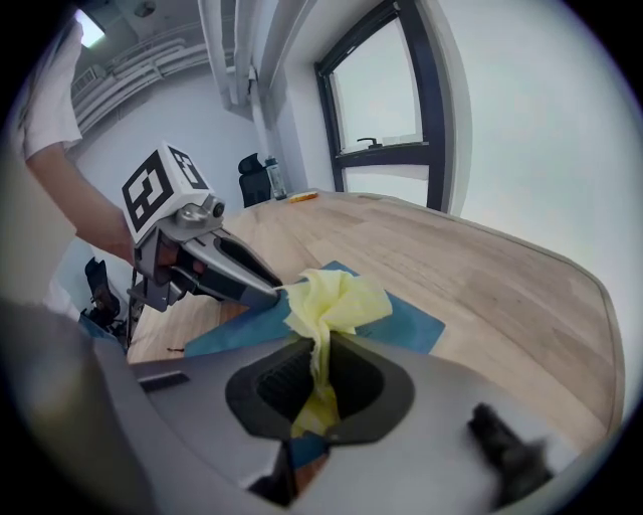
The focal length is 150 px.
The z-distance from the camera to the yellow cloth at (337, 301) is 108 millimeters.
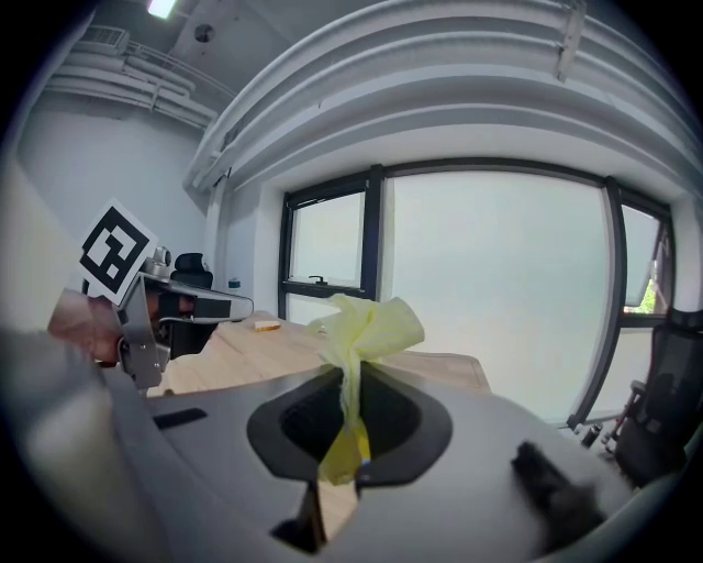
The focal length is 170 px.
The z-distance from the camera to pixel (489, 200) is 757 millimeters.
